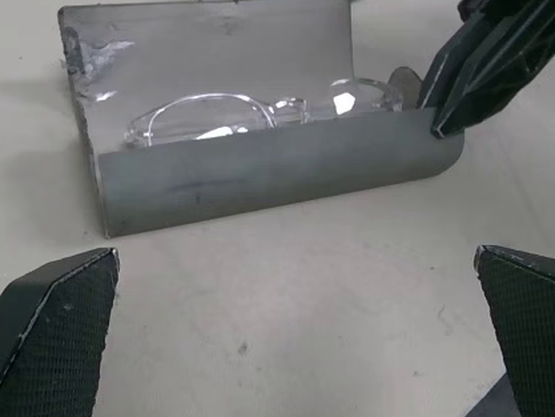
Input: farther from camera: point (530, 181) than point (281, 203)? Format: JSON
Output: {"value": true}
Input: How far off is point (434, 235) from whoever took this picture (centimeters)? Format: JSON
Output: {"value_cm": 21.5}
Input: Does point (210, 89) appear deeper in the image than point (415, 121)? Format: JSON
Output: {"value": true}
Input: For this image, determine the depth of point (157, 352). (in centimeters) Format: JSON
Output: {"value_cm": 15.7}
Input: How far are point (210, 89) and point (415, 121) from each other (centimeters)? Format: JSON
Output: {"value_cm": 9.8}
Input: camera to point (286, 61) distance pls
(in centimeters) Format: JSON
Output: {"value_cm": 27.3}
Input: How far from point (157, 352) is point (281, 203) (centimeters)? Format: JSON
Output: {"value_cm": 8.1}
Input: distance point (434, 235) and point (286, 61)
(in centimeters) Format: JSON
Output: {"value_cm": 11.9}
